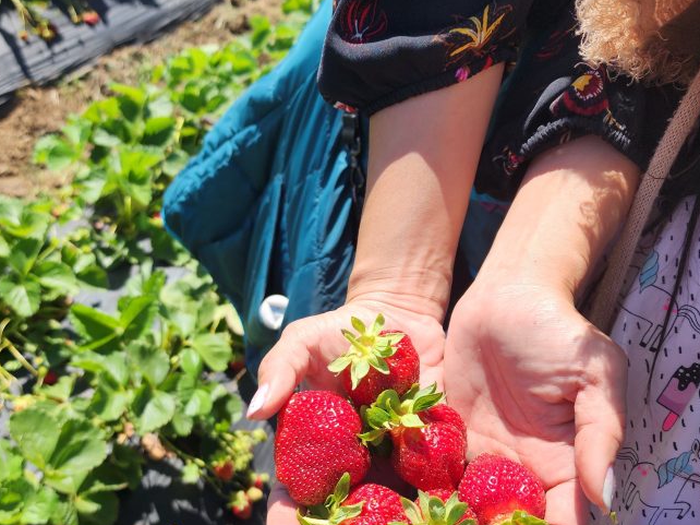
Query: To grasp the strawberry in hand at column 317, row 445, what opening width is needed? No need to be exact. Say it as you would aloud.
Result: four centimetres
